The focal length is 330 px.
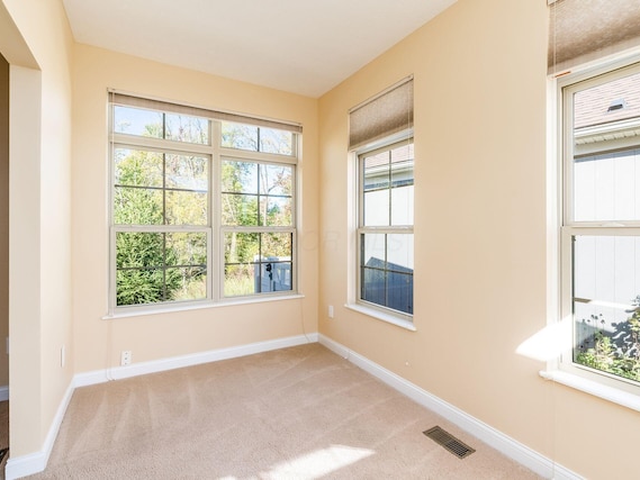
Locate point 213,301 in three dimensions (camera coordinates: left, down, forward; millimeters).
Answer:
(1103, 642, 3504)

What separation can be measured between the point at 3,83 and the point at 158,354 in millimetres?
2497

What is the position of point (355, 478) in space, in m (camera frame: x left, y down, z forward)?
(-0.19, 1.28, 1.78)

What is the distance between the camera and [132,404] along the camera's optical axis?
2.59 m

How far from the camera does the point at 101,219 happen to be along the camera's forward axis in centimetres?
296

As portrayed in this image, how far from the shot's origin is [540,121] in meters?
1.77

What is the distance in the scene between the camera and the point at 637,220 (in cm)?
151

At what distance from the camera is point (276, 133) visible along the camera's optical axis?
12.5 ft

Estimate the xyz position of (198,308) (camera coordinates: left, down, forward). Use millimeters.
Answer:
(1203, 683, 3365)

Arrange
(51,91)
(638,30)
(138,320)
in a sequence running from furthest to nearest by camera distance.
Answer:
(138,320) → (51,91) → (638,30)

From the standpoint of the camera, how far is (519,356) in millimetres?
1880

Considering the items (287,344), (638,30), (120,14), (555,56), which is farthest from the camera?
(287,344)

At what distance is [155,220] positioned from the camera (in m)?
3.24

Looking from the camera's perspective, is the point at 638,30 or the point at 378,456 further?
the point at 378,456

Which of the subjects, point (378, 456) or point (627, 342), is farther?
point (378, 456)

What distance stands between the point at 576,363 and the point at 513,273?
55cm

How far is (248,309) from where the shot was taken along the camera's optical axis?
11.9ft

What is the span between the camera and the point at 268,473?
1.83m

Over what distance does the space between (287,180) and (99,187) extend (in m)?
1.81

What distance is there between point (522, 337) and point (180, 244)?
298cm

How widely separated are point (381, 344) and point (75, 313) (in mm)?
2618

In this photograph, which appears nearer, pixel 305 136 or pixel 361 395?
pixel 361 395

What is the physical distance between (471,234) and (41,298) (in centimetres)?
255
